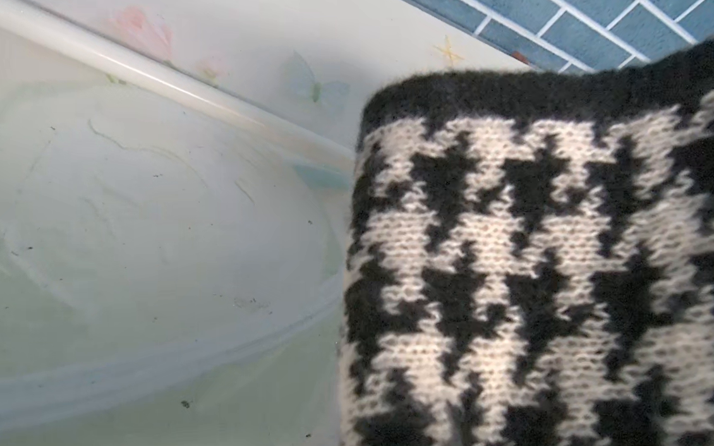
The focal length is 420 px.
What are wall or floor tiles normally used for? Covering walls or floors
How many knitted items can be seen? There is one knitted item.
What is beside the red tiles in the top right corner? The tiles in the top right corner are blue, not red, and a knitted item and a pale surface are beside them.
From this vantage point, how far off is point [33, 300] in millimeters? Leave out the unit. 186
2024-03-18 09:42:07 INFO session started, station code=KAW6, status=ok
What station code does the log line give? KAW6
